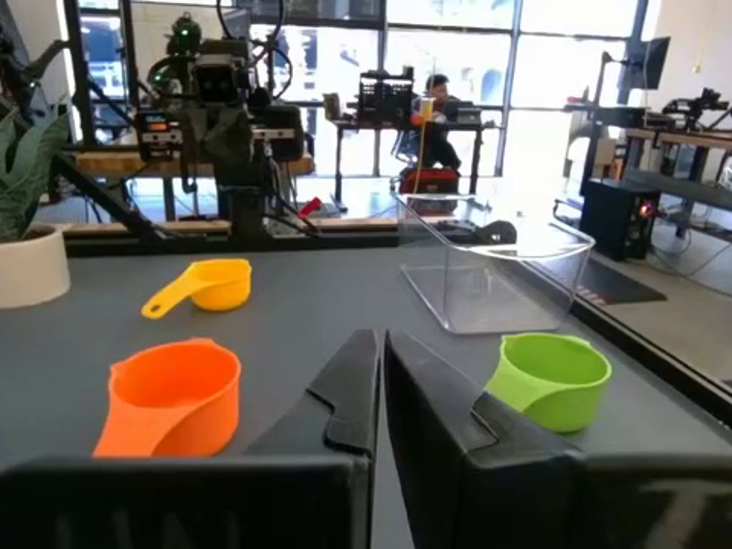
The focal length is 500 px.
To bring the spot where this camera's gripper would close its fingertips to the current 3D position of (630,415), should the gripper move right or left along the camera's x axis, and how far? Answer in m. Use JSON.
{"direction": "right", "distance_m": 0.211}

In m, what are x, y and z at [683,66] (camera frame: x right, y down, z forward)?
(2.606, -1.709, 4.165)

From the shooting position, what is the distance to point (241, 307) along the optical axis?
0.591 metres

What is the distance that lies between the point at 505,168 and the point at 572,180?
62.5cm

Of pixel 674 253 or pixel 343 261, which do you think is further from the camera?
pixel 674 253

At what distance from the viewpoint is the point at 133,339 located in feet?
1.665

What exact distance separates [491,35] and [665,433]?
4.738 meters

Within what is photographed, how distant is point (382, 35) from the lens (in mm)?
4229

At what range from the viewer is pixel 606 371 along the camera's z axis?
0.369 metres

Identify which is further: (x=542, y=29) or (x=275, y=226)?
(x=542, y=29)

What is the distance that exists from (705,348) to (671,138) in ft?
4.584

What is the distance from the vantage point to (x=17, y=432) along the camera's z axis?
0.363 m

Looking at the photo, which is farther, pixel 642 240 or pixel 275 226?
pixel 642 240

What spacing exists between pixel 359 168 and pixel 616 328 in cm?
381.9

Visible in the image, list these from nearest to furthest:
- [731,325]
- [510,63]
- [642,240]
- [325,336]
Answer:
[325,336], [731,325], [642,240], [510,63]

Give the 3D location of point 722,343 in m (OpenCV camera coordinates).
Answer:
(1.796, 0.351, 2.566)

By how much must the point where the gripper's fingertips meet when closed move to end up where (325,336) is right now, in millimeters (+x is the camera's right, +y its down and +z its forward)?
(-50, 47, 426)

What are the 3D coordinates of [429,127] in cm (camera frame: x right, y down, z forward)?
(49.1, -115.3, 392.8)

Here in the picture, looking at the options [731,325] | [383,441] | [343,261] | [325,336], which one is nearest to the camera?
[383,441]

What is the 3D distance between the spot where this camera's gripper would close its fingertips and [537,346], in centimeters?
34.0

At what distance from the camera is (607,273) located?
3.437 m

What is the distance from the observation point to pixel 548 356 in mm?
419

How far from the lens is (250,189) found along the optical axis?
724 mm

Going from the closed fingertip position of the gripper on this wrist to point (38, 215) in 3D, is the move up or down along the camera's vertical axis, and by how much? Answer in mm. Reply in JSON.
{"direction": "up", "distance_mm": 103}

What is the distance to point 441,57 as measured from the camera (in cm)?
445.2

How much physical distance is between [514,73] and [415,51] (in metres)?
0.947

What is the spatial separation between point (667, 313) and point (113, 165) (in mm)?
2914
